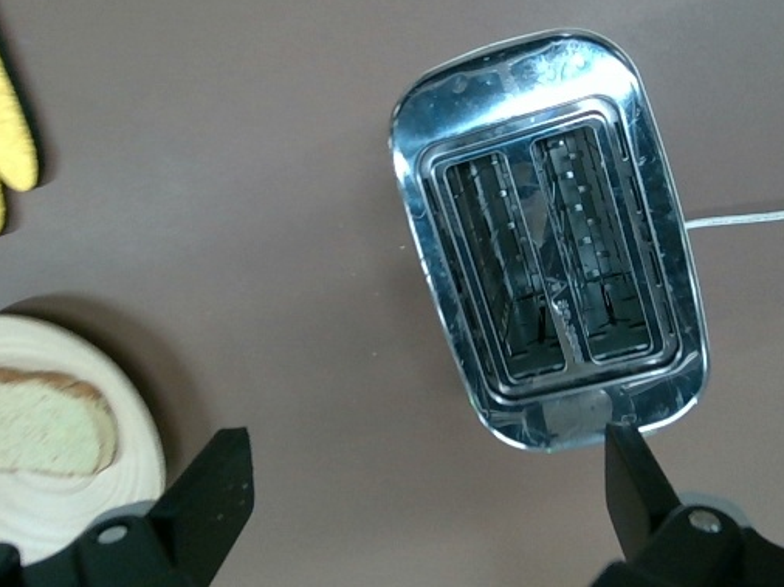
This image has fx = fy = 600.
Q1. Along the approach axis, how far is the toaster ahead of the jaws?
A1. 0.192 m

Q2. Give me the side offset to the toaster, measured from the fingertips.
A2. Right by 0.060 m

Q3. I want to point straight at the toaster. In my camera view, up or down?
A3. Up

